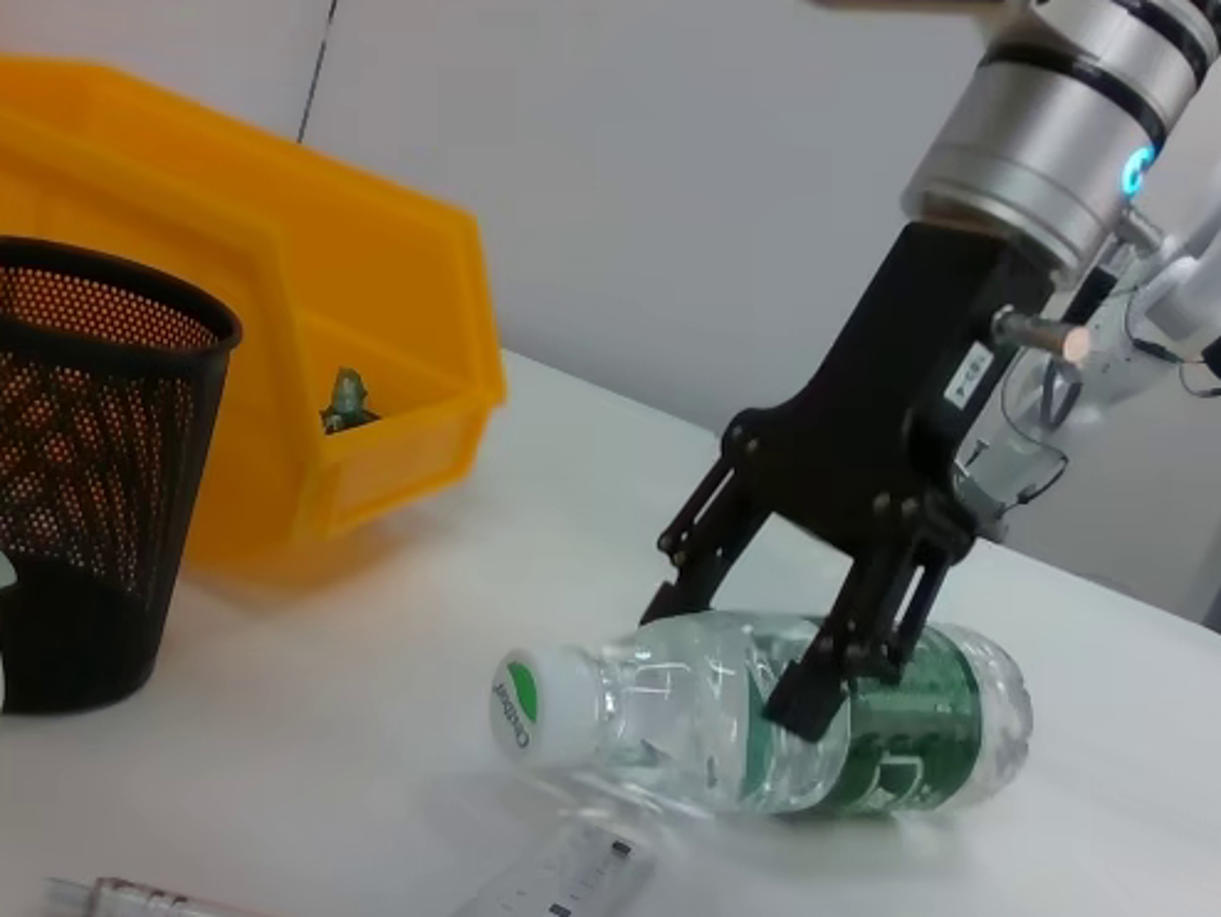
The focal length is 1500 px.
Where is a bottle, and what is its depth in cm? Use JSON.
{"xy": [651, 713], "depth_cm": 42.0}
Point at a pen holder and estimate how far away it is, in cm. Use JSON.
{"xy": [63, 367], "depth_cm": 35.7}
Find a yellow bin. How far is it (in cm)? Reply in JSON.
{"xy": [344, 268], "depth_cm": 59.2}
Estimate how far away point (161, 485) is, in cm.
38.8
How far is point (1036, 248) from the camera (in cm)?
42.2
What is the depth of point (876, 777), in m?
0.44
